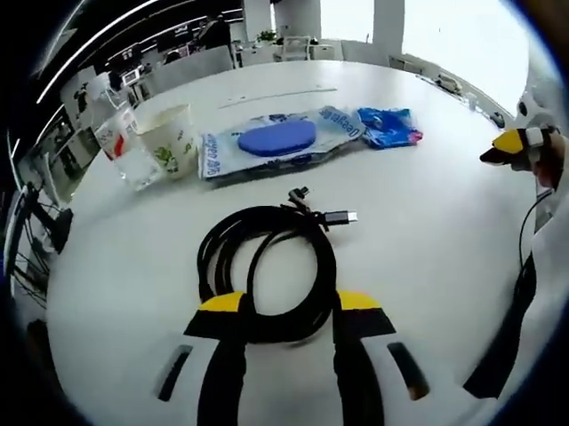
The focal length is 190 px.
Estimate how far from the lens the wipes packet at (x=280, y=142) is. I'd say 220mm.
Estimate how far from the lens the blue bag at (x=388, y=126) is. I'd say 254mm.
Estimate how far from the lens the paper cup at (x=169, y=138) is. I'd say 160mm.
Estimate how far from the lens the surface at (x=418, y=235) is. I'd say 151mm.
